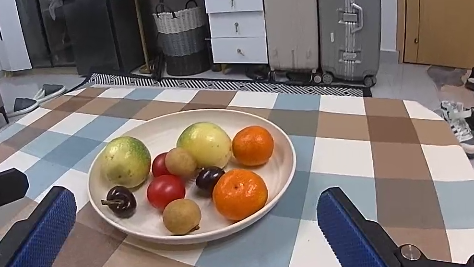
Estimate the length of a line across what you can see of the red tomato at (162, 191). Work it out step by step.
Actual size ≈ 3.3 cm
Endpoints: (148, 201), (181, 180)
Apparent size = √((181 − 148)² + (201 − 180)²) = 39 px
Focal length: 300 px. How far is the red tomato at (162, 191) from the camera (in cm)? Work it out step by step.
Distance = focal length × actual size ÷ apparent size = 300 × 3.3 ÷ 39 = 25.4 cm
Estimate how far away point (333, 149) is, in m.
0.288
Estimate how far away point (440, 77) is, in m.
1.456
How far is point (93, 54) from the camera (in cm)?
222.4
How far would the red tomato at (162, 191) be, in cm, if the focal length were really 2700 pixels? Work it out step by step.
Distance = focal length × actual size ÷ apparent size = 2700 × 3.3 ÷ 39 = 228.5 cm
